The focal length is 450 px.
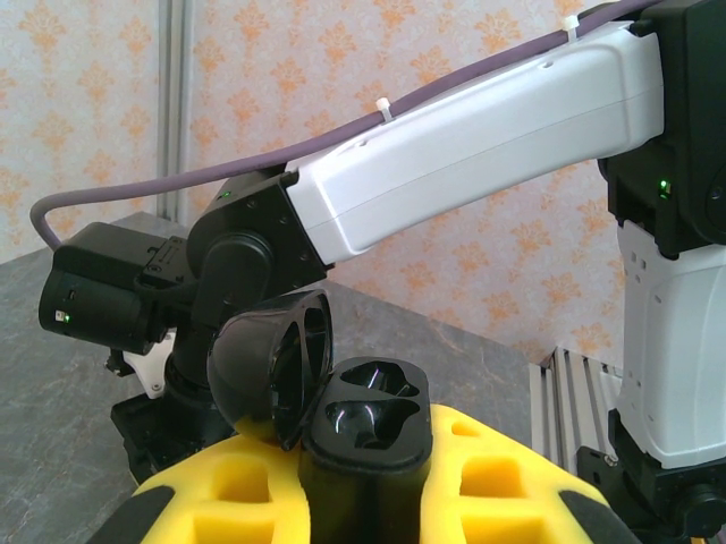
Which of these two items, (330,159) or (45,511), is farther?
(45,511)

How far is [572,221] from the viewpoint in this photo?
24.81 inches

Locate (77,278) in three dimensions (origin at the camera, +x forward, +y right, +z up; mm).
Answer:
(253, -160, -3)

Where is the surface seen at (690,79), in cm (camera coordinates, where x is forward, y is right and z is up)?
(18.5, 13.9, 8.1)

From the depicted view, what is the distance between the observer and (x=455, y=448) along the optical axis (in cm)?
7.5

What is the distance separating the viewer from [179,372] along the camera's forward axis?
28.0cm

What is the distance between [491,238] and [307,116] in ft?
1.126

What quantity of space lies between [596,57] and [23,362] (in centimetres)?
54.8

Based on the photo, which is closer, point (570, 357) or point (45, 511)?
point (45, 511)

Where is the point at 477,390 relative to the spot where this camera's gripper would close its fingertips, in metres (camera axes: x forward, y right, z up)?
(0.480, 0.153, -0.117)

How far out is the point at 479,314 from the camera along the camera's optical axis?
73.2cm

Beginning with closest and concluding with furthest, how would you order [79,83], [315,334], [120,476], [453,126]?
[315,334], [453,126], [120,476], [79,83]

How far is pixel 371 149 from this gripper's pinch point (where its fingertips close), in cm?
15.5

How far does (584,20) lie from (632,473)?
1.142 ft

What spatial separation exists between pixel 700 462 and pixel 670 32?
30.7 cm

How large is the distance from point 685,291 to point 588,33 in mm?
157

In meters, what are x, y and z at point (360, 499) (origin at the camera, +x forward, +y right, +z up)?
(0.064, 0.000, -0.032)

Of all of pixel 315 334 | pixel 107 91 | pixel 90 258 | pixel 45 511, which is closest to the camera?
pixel 315 334

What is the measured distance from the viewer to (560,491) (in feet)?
0.203

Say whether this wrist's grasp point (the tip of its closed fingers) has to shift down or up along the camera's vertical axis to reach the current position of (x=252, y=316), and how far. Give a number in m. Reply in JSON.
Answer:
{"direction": "up", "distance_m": 0.027}

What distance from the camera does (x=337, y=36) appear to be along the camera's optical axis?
64.0 centimetres

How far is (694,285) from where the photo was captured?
0.836 feet

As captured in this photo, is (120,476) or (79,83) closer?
(120,476)

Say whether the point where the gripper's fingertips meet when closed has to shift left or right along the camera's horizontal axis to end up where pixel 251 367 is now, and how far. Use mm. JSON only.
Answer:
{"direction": "left", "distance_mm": 17}

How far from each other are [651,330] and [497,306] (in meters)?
0.432

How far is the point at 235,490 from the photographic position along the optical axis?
71 millimetres

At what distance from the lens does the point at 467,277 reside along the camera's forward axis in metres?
0.713
